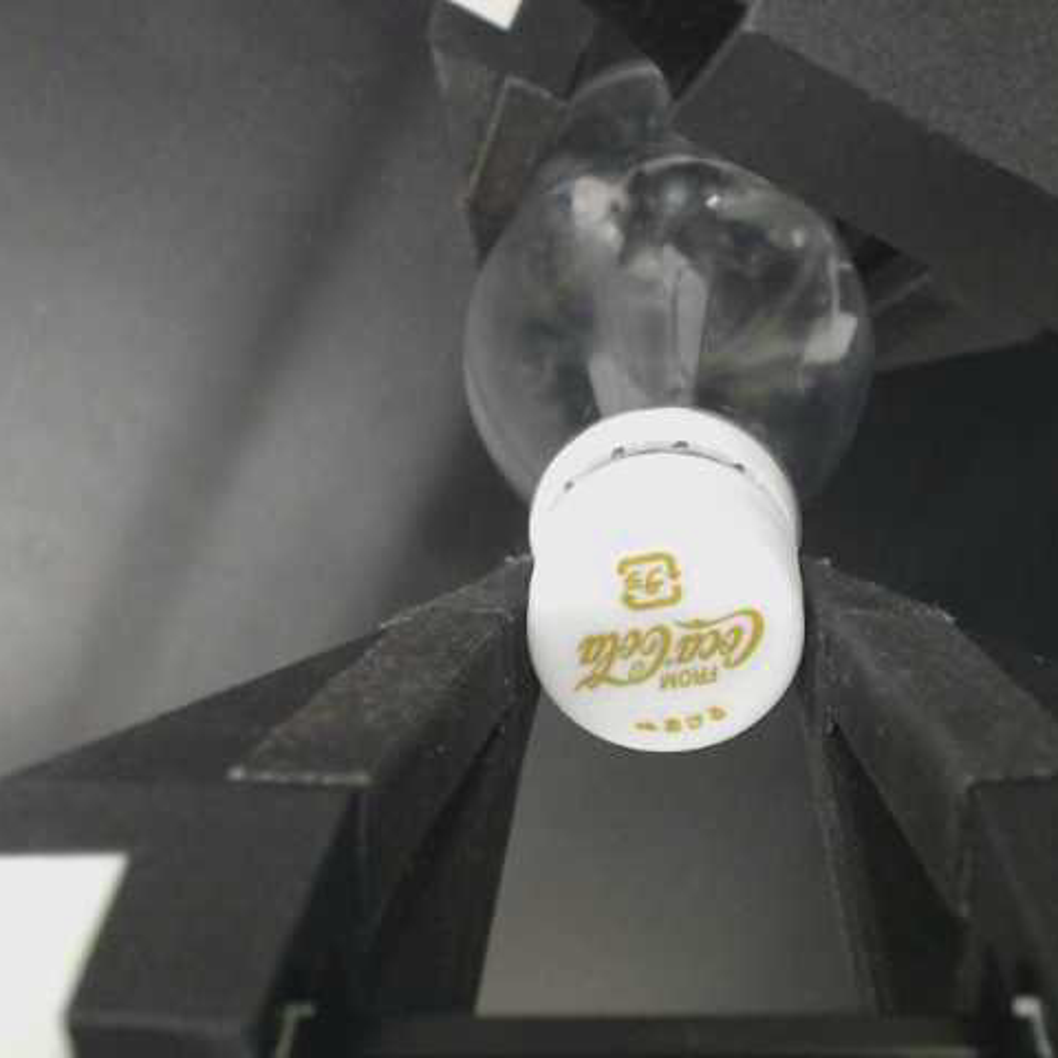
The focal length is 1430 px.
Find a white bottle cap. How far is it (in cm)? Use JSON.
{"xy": [666, 618], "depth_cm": 14.3}
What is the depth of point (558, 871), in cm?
41.5
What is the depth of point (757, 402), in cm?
19.7
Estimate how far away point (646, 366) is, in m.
0.194
